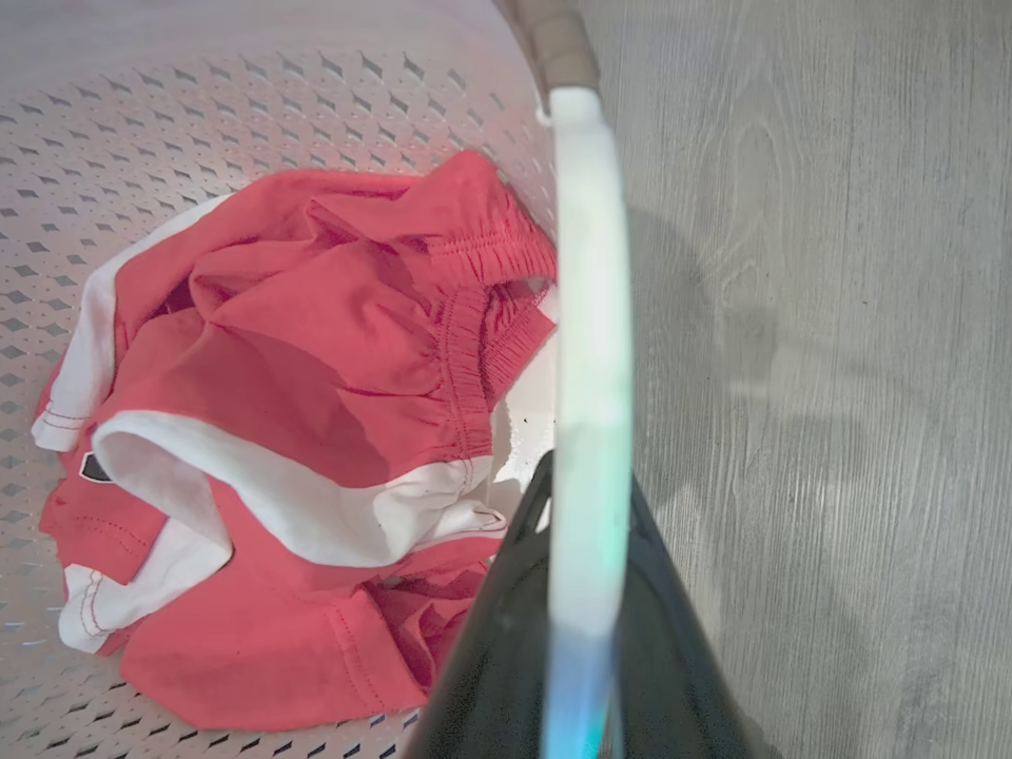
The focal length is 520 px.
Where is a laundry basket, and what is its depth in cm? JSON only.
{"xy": [102, 112], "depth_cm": 17.9}
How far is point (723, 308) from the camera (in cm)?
40.0
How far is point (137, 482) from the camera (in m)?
0.155
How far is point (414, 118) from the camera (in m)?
0.174
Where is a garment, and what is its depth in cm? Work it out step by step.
Location: (328, 323)
Opposite edges: (275, 175), (332, 718)
Size in pixels = √((332 - 275)² + (718 - 175)²) = 546 px
True size ≈ 18.1 cm
Depth = focal length · true size / size in pixels = 520 · 18.1 / 546 = 17.2 cm
